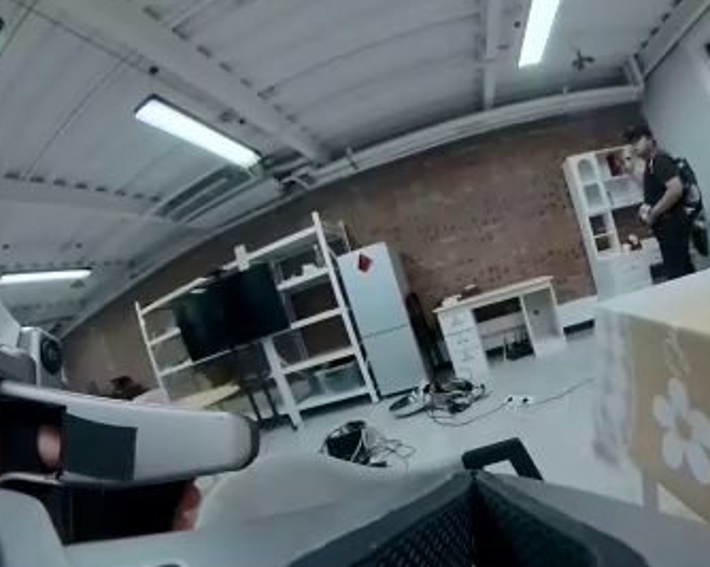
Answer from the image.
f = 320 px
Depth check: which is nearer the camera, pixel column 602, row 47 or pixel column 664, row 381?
pixel column 664, row 381
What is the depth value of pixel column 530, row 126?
~3.15 meters
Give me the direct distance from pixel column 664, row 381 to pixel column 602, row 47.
~3.76 meters
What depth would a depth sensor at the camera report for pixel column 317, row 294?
~3.85 meters
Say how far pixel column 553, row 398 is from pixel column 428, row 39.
~2.94 meters
